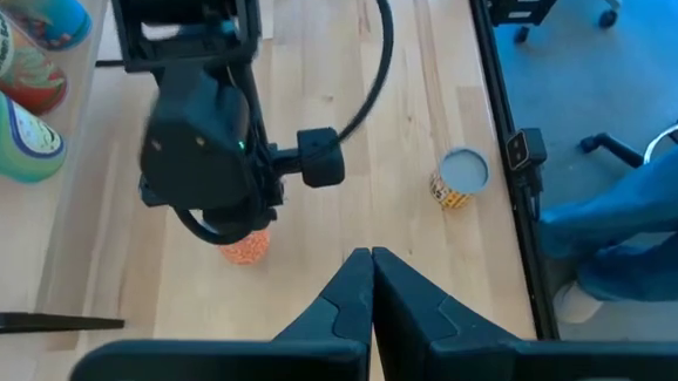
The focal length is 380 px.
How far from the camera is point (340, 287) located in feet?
0.255

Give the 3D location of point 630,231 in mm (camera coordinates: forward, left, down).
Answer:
(992, -760, 107)

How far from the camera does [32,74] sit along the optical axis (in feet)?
1.191

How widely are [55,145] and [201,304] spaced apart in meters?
0.242

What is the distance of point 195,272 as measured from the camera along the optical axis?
490 millimetres

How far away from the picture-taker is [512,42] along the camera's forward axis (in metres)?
1.741

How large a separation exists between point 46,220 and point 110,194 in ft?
0.574

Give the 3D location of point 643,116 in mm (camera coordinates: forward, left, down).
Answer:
(1618, -1284, -312)

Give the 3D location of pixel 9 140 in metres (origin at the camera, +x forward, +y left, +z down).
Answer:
(0.319, 0.284, -0.044)

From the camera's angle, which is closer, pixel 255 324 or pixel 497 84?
pixel 255 324

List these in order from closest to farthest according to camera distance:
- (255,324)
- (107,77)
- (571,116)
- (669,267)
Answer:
(255,324) < (107,77) < (669,267) < (571,116)

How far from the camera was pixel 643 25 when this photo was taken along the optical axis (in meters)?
1.797

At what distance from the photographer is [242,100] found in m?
0.243

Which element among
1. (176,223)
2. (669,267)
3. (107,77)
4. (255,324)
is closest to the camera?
(255,324)

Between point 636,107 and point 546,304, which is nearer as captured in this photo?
point 546,304

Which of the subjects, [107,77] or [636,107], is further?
[636,107]

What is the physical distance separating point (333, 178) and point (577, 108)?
1.664 m

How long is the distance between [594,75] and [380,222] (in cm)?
167.5

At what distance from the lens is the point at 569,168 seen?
1.527 metres

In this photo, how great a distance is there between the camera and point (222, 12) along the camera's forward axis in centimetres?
23.0

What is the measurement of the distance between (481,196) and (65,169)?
0.507m

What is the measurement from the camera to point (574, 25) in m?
1.791

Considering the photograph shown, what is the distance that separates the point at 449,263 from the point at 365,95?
0.914 ft
